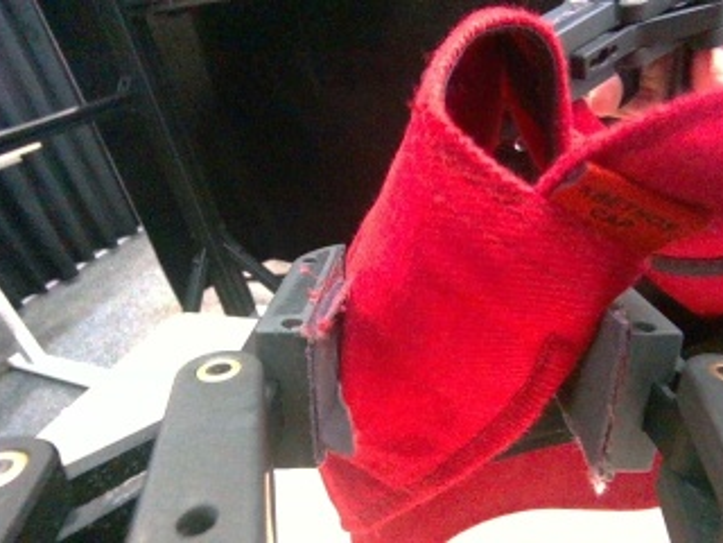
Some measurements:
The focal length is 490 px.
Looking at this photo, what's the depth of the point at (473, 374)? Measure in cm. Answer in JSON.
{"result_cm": 10.1}
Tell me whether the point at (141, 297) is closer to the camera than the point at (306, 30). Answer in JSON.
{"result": false}
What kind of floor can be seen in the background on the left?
It looks like a grey carpeted floor.
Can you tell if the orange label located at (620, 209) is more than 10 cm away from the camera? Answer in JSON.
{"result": false}
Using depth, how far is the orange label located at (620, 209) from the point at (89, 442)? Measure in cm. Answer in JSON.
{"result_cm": 57.2}
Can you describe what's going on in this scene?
A dark grey gripper with two padded jaws is close around a piece of red knitted fabric with an orange-red label sewn on it. Another mechanical part and what look like someone's fingers are visible at the upper right. Behind them are a black frame, a dark curtain, a grey floor and some white surfaces.
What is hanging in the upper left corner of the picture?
A dark pleated curtain
